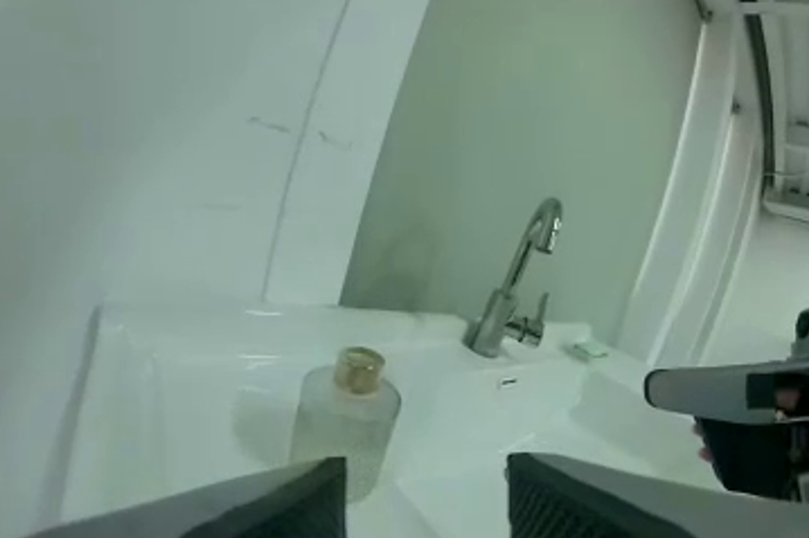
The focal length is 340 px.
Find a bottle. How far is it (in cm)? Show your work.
Pixel: (345, 419)
Edges: (299, 407), (390, 434)
Size in pixels = sqrt((390 - 299)^2 + (434 - 407)^2) = 95 px
Real size: about 6.0 cm
Depth = focal length * real size / size in pixels = 340 * 6.0 / 95 = 21.5 cm
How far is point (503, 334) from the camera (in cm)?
54.9
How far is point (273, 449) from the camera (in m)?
0.23
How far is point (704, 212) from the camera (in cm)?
143.9
